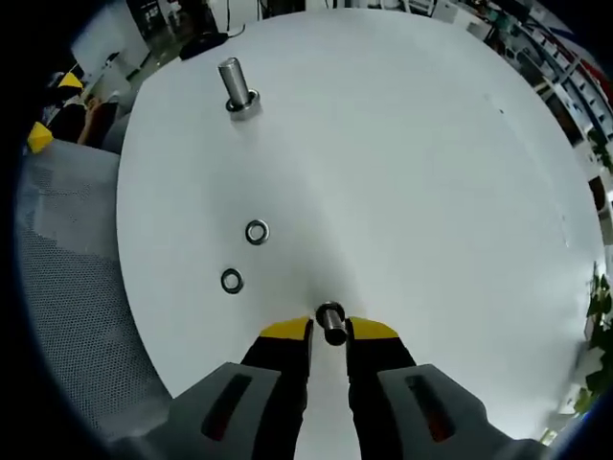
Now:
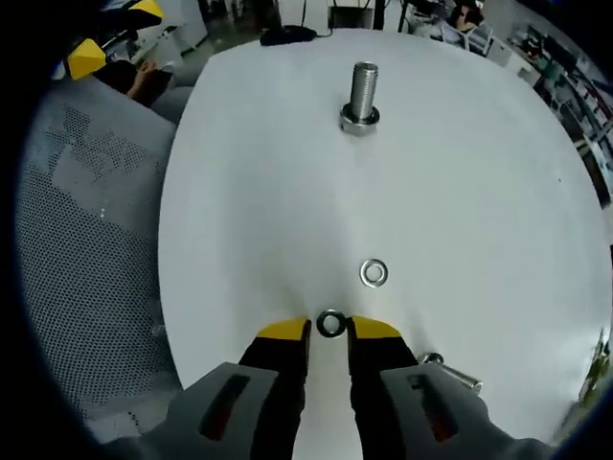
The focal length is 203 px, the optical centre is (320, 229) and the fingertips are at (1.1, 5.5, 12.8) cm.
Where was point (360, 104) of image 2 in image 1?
[237, 94]
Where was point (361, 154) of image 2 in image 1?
[246, 136]
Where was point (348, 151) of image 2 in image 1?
[238, 138]
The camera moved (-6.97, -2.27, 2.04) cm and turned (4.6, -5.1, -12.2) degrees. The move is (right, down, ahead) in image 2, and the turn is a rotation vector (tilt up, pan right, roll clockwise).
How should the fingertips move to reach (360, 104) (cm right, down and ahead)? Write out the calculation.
Same point in image 1: (237, 94)
Lens distortion: too large to triangulate
Depth ≈ 14.2 cm
Right of the camera ≈ 3.3 cm
Down from the camera ≈ -10.3 cm
Offset = (right, down, depth) - fingertips = (3.3, -10.3, 14.2) - (1.1, 5.5, 12.8) = (2.2, -15.8, 1.4) cm
Is that point where the fingertips would close? no
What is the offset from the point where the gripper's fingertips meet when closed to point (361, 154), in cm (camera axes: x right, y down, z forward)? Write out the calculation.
Same point in image 1: (246, 136)
Lens distortion: too large to triangulate
Depth ≈ 16.1 cm
Right of the camera ≈ 3.5 cm
Down from the camera ≈ -6.3 cm
Offset = (right, down, depth) - fingertips = (3.5, -6.3, 16.1) - (1.1, 5.5, 12.8) = (2.4, -11.8, 3.3) cm
Is that point where the fingertips would close? no
